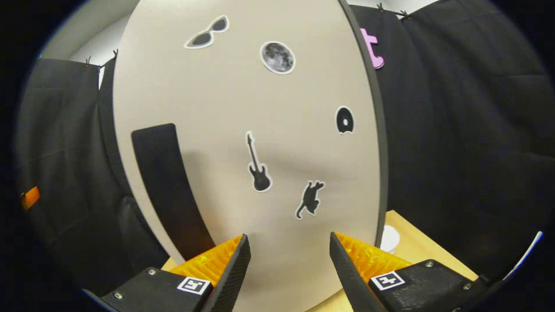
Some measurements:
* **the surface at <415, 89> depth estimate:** 303mm.
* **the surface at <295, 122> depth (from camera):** 126mm.
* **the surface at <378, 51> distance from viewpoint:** 292mm.
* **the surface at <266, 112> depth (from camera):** 120mm.
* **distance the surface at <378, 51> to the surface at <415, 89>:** 127mm.
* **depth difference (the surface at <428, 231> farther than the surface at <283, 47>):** 242mm.
